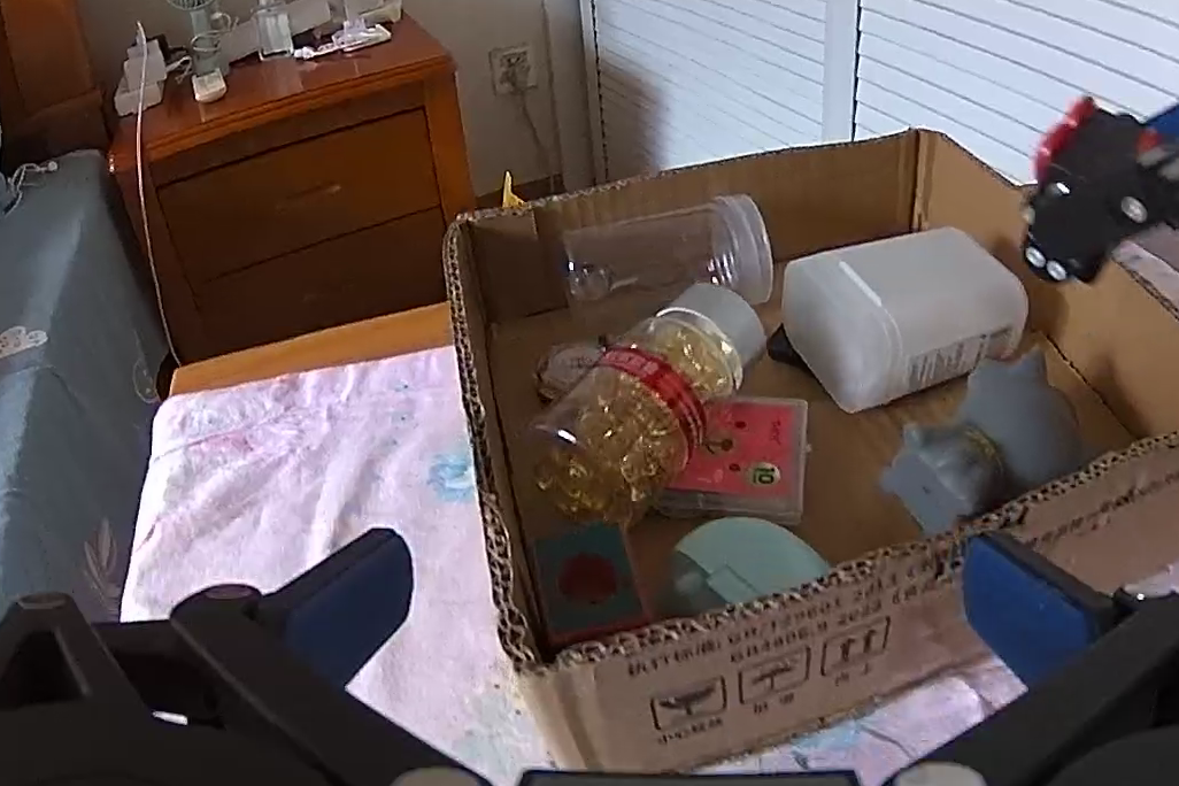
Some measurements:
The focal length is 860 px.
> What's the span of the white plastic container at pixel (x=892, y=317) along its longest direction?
roughly 9.6cm
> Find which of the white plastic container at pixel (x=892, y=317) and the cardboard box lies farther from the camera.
the white plastic container
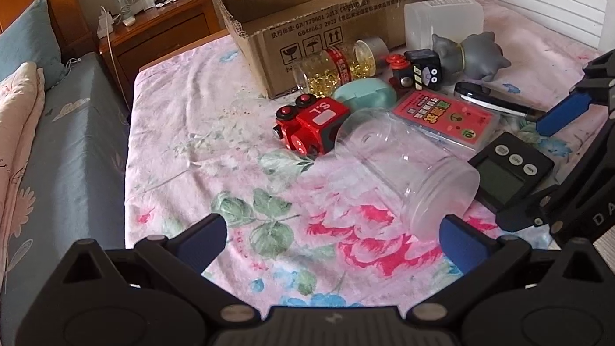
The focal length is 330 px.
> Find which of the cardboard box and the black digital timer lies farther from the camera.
the cardboard box
